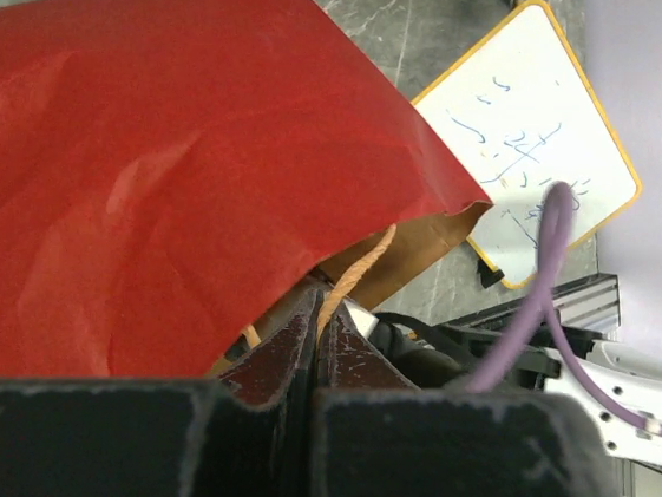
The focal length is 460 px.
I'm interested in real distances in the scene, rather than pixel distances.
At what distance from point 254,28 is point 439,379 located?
0.225 m

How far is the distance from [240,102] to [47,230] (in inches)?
4.27

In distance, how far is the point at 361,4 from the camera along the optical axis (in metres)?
0.507

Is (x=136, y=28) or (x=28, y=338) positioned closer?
(x=28, y=338)

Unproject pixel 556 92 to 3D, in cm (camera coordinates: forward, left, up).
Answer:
(49.7, -24.8, 17.1)

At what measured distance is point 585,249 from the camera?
2.516 feet

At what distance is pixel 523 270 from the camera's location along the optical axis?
0.603 meters

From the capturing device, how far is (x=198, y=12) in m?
0.274

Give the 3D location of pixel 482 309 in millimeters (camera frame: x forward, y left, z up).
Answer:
(628, -207, -84)

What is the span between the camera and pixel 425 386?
22.3 centimetres

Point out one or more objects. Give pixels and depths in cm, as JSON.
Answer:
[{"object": "red paper bag", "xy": [182, 159], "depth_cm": 21.8}]

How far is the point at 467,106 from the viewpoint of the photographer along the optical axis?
491mm

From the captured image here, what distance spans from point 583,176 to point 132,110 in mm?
518

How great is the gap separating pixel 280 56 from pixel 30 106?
0.429 feet

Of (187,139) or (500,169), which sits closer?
(187,139)

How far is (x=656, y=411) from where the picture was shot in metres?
0.271

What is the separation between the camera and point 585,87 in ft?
1.637

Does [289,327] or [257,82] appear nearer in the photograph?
[289,327]
